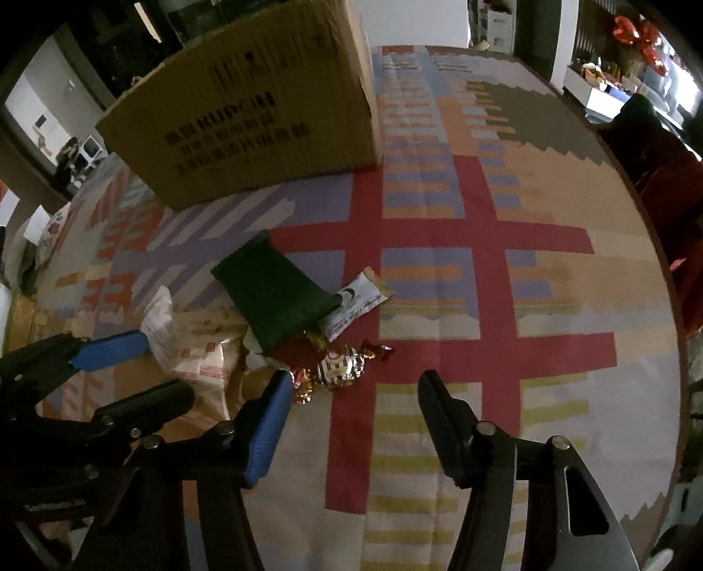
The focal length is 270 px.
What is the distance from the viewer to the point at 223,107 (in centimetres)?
13.6

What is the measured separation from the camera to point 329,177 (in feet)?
0.701

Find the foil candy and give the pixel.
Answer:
[339, 367]

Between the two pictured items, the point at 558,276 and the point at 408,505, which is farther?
the point at 558,276

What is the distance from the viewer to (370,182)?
204 mm

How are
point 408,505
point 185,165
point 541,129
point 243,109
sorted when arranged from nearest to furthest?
point 408,505, point 243,109, point 185,165, point 541,129

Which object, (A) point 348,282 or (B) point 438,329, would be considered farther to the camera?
(A) point 348,282

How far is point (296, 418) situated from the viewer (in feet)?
0.488

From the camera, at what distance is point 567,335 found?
5.29 inches

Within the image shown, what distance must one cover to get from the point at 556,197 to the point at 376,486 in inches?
9.92

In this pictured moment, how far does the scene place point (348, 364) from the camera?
141mm

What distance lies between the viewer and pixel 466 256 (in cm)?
16.6

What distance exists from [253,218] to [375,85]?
0.833ft

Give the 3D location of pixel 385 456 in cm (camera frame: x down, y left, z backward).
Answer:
(8.5, -1.7, -13.2)

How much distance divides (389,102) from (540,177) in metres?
0.188

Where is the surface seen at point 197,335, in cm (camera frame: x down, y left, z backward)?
(2.1, 10.1, -15.1)

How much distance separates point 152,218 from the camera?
25.8cm

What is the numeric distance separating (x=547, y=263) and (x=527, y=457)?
0.479ft
